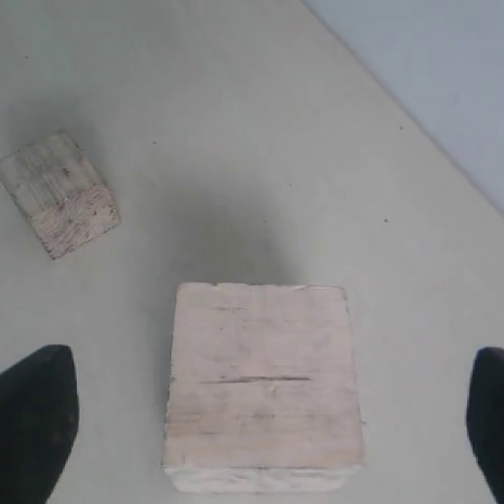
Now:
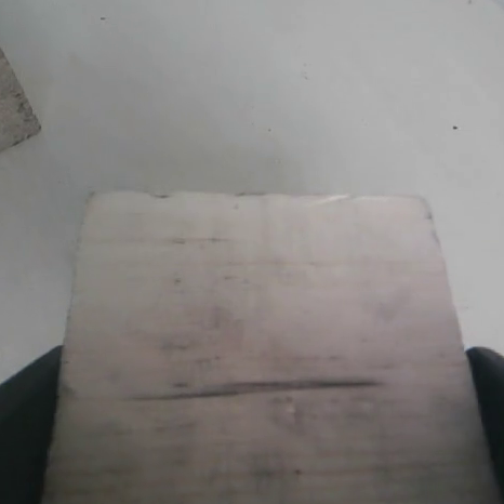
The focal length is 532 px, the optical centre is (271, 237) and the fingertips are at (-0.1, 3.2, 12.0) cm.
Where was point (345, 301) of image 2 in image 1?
[300, 340]
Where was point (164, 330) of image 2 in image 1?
[216, 352]
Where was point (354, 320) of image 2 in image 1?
[303, 349]
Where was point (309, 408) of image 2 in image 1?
[280, 389]
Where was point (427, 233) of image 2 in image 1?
[343, 306]
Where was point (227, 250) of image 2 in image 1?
[245, 313]
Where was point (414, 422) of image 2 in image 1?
[326, 397]
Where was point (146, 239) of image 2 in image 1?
[206, 307]
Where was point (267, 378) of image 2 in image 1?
[262, 375]
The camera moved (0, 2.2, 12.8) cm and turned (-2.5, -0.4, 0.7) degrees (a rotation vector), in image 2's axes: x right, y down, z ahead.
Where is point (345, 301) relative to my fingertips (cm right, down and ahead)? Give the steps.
Same point in image 1: (300, 340)
Lens distortion: small
Without the rotation = (300, 340) rotated by (2.5, 0.4, -0.7) degrees = (305, 316)
Shift in x = 305 - 345 = -40 px
Pixels from centre = 305 - 271 = 34 px
Depth = (focal length * move right - pixels from centre * move ahead) / shift = (532 * 0 - 34 * 12.8) / (-40) = (0 - 435.2) / (-40) = -435.2 / (-40) = 10.9 cm
Right of the camera = (x - centre x) * depth / focal length = (345 - 271) * 10.9 / 532 = 1.5 cm
Down from the camera = (y - centre y) * depth / focal length = (301 - 237) * 10.9 / 532 = 1.3 cm
From the fingertips = (right, down, depth) - fingertips = (1.5, 1.3, 10.9) - (-0.1, 3.2, 12.0) = (1.6, -1.9, -1.1) cm
If I closed now, would that point be between the fingertips? no
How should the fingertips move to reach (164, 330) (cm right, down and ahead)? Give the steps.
Same point in image 1: (216, 352)
Lens distortion: small
Without the rotation = (216, 352) rotated by (2.5, 0.4, -0.7) degrees = (221, 328)
Shift in x = 221 - 164 = 57 px
Pixels from centre = 221 - 271 = -50 px
Depth = (focal length * move right - pixels from centre * move ahead) / shift = (532 * 0 - (-50) * 12.8) / 57 = (0 - (-640)) / 57 = 640 / 57 = 11.2 cm
Right of the camera = (x - centre x) * depth / focal length = (164 - 271) * 11.2 / 532 = -2.3 cm
Down from the camera = (y - centre y) * depth / focal length = (330 - 237) * 11.2 / 532 = 2.0 cm
From the fingertips = (right, down, depth) - fingertips = (-2.3, 2.0, 11.2) - (-0.1, 3.2, 12.0) = (-2.2, -1.2, -0.8) cm
If I closed now, would that point be between the fingertips? maybe
